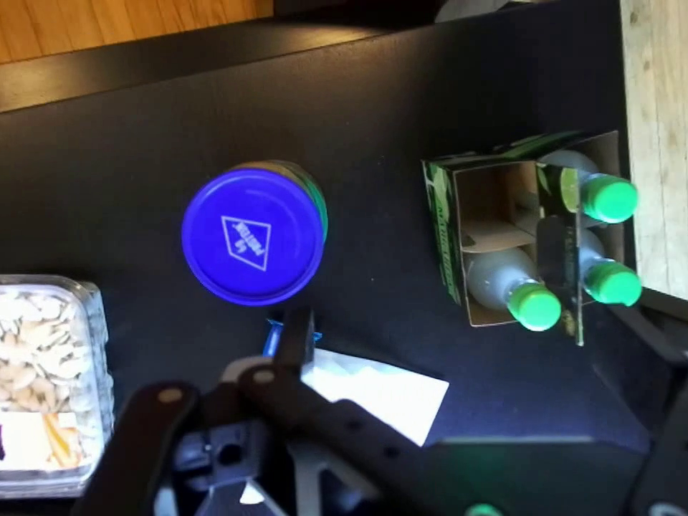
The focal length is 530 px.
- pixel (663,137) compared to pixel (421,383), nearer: pixel (421,383)
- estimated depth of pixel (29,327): 41.6 centimetres
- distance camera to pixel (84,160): 44.1 centimetres
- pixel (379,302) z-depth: 48.0 centimetres
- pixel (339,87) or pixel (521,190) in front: pixel (521,190)
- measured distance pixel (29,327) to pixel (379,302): 28.4 centimetres
